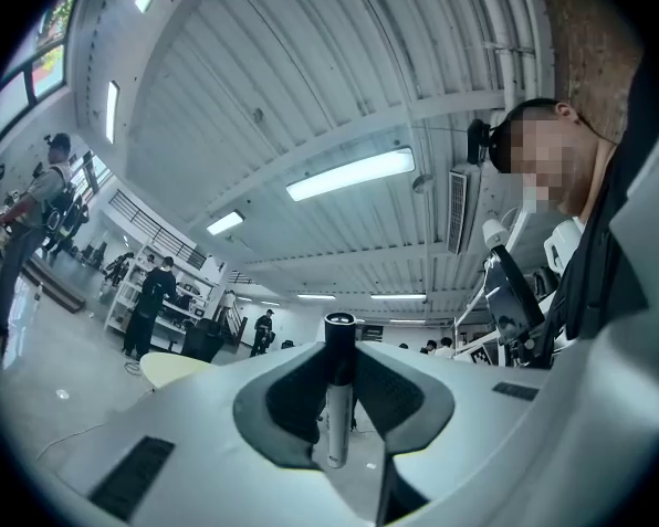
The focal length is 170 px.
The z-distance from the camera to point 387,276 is 359.7 centimetres.
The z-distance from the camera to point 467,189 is 120.1 centimetres.
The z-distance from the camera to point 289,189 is 156.9 centimetres.
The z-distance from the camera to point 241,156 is 167.4 centimetres.
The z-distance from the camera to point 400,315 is 581.3 centimetres.
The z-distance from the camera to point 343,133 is 117.2 centimetres.
